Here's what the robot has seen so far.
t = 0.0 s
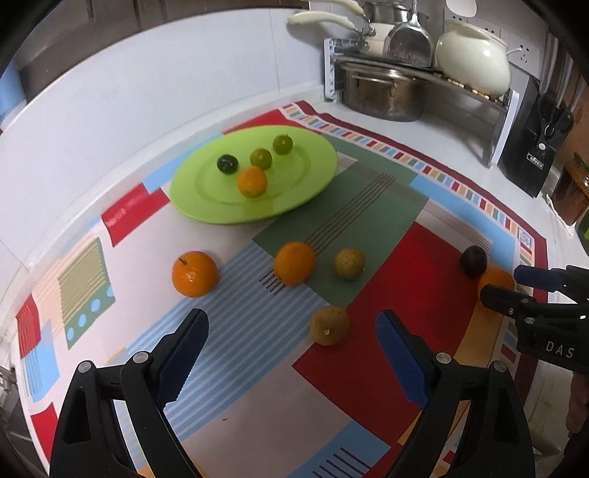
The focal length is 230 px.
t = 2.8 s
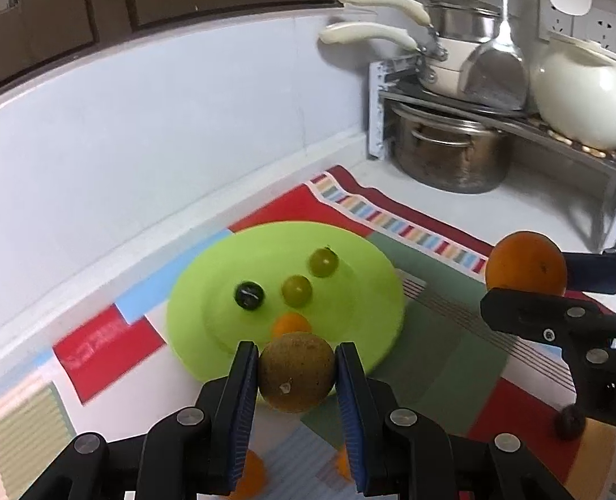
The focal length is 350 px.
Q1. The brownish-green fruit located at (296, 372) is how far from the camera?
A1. 3.9 in.

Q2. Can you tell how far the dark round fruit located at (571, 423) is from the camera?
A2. 7.2 in.

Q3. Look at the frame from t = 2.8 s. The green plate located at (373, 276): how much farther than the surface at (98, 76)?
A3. 3.7 in.

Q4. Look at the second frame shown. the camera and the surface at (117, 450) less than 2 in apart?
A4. No.

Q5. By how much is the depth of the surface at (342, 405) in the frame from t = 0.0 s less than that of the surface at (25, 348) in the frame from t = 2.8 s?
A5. 5.0 in.

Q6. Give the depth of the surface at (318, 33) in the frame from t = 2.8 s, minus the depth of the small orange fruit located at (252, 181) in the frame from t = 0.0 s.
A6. 6.4 in.

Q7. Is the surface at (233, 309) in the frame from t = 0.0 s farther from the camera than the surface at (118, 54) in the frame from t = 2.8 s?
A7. No.

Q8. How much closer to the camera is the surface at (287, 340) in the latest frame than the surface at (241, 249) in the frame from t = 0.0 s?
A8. 4.0 in.

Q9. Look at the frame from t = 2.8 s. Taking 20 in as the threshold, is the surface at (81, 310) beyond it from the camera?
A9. No.

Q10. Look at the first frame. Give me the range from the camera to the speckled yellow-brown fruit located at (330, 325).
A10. 5.5 in.

